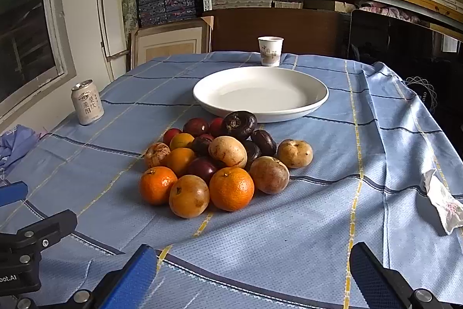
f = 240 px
<question>With two side-by-side cameras at this spot, which would have the smaller pixel offset between views: the paper cup near (271,45) or the orange-brown fruit near (232,187)?
Options: the orange-brown fruit | the paper cup</question>
<answer>the paper cup</answer>
<question>If a laser pointer held at the brown fruit near (189,198) put its dot on the paper cup near (271,45), in which direction across the image was it shining, right or left?
Options: right | left</question>
<answer>right</answer>
<question>To narrow the gap between the brown fruit near (189,198) and the paper cup near (271,45) by nudging only the paper cup near (271,45), which side of the paper cup near (271,45) do you touch, right or left, in the camera's view?
Options: right | left</question>
<answer>right</answer>
<question>Does the brown fruit near (189,198) miss out on being the less distant of it and the paper cup near (271,45) from the lens?
Options: no | yes</question>
<answer>no</answer>
